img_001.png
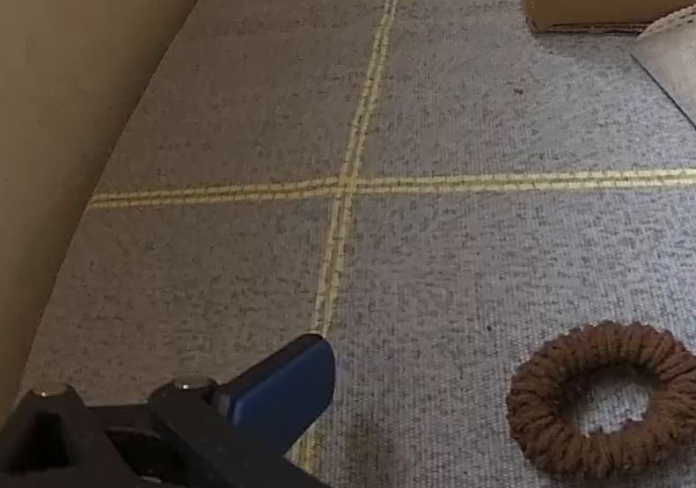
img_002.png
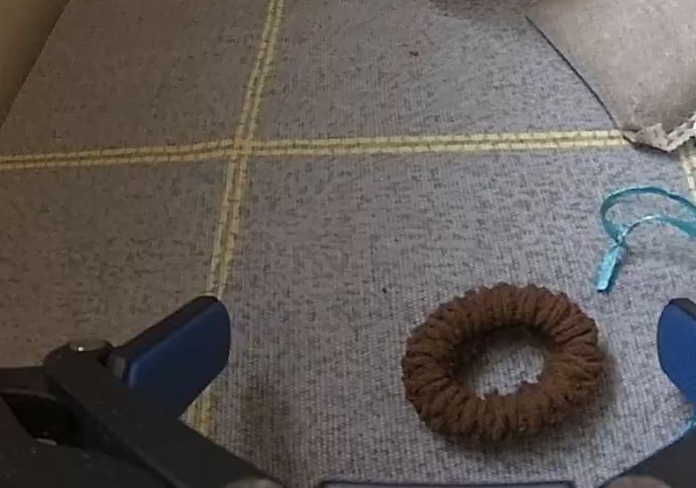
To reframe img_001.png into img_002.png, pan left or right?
Right.
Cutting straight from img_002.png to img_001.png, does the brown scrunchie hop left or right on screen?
Right.
